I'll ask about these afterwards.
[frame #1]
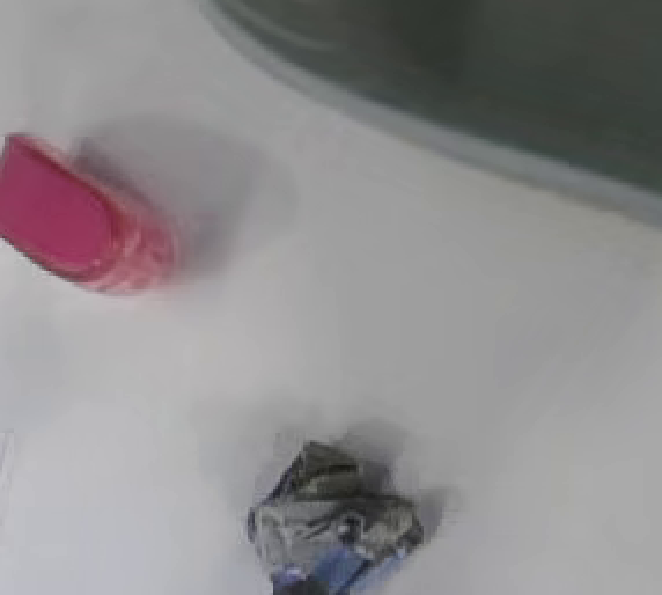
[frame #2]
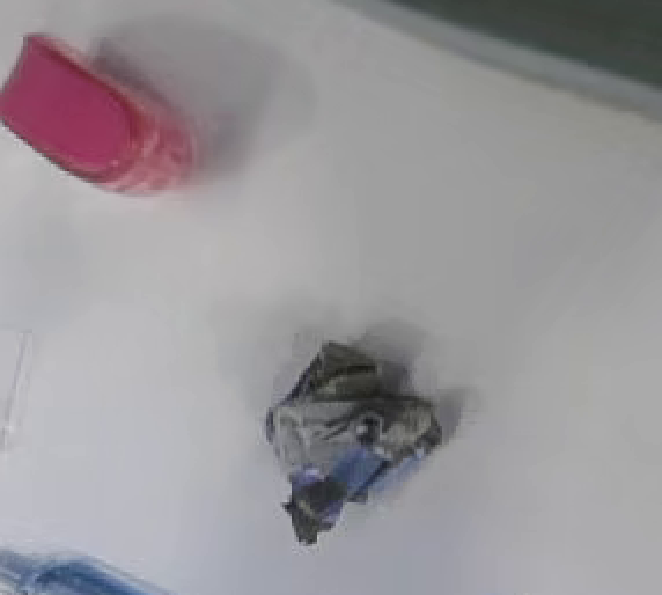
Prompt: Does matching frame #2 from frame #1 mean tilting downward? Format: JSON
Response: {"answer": "yes"}

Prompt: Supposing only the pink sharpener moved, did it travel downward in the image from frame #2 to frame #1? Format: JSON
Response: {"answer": "yes"}

